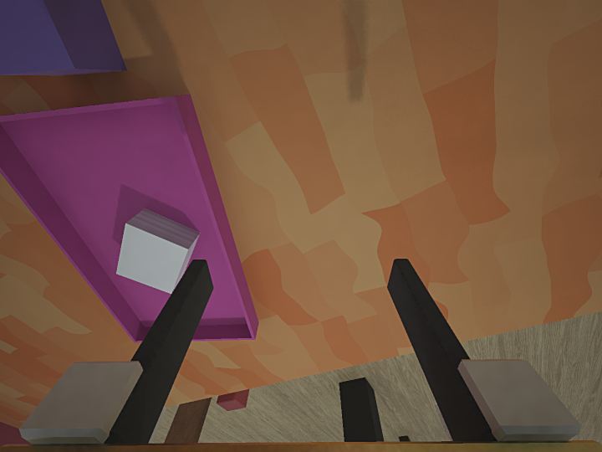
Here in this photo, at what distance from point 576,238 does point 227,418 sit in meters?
2.482

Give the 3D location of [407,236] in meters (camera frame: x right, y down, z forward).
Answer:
(0.078, 0.008, 0.175)

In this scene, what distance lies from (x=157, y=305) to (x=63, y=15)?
20.7 centimetres

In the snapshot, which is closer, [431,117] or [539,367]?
[431,117]

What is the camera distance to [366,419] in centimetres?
132.8

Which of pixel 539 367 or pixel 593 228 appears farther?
pixel 539 367

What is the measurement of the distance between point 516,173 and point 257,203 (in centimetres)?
16.6

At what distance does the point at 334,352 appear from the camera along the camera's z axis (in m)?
0.257

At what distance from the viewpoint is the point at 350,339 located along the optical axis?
0.798 ft

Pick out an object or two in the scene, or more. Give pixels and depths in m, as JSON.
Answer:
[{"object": "block", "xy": [155, 250], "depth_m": 0.160}, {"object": "tray", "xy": [117, 182], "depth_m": 0.157}]

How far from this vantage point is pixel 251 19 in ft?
0.370

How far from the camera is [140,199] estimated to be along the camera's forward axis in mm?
163

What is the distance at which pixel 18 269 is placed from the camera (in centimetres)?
20.8

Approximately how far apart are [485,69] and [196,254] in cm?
21.4

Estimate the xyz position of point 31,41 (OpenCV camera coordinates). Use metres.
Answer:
(-0.106, -0.073, 0.094)

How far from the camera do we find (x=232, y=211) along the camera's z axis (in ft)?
0.553

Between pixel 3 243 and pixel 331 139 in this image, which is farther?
pixel 3 243

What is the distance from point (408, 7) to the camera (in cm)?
10.9
